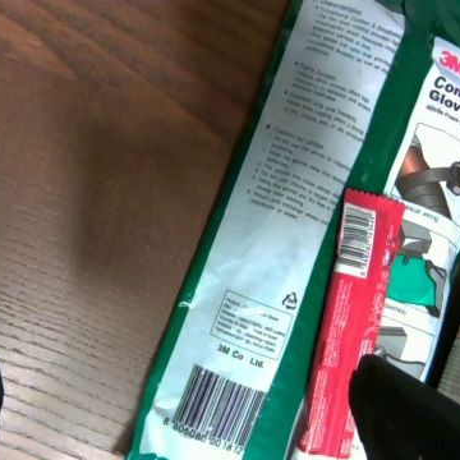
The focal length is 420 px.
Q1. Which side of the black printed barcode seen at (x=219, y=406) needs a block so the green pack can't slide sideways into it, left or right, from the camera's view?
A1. Right

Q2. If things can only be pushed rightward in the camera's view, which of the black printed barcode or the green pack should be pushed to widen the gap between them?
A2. The green pack

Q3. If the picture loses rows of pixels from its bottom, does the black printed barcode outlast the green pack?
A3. No

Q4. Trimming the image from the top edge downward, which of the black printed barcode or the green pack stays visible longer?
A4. The black printed barcode

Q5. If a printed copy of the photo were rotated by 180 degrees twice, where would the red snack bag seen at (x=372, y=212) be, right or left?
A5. Right

